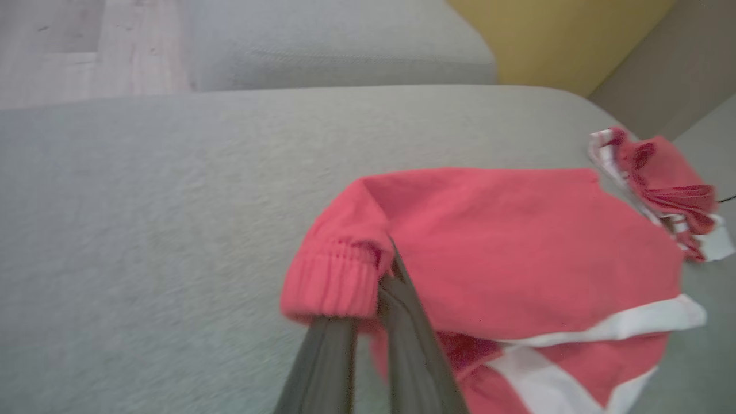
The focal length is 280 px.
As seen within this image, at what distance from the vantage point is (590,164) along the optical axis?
325mm

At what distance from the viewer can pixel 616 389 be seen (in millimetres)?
160

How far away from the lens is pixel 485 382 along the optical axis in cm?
14.5

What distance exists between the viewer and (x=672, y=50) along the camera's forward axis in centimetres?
58.1

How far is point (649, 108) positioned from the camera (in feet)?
2.131

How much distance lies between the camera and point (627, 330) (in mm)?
173

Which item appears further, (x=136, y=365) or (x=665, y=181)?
(x=665, y=181)

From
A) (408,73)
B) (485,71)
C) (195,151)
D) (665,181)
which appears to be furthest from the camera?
(485,71)

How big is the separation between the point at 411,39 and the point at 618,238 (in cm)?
43.1

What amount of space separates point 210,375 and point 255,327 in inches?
1.05

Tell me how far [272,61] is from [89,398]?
0.395m

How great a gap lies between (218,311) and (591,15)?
0.741m

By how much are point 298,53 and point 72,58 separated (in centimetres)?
80.8

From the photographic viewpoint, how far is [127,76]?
0.727m

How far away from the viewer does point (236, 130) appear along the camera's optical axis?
220 millimetres

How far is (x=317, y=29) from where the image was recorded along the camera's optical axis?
405 millimetres

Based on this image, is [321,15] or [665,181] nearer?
[665,181]

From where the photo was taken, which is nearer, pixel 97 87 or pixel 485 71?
pixel 485 71

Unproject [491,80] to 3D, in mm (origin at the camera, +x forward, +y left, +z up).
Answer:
(592, -263, 297)

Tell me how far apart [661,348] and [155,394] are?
1.010ft

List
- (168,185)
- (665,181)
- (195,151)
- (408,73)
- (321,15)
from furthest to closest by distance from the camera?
(408,73)
(321,15)
(665,181)
(195,151)
(168,185)

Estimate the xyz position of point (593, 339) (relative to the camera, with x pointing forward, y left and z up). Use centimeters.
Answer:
(15.8, -13.1, -7.0)

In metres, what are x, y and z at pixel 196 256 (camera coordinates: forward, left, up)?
(0.152, 0.094, -0.020)
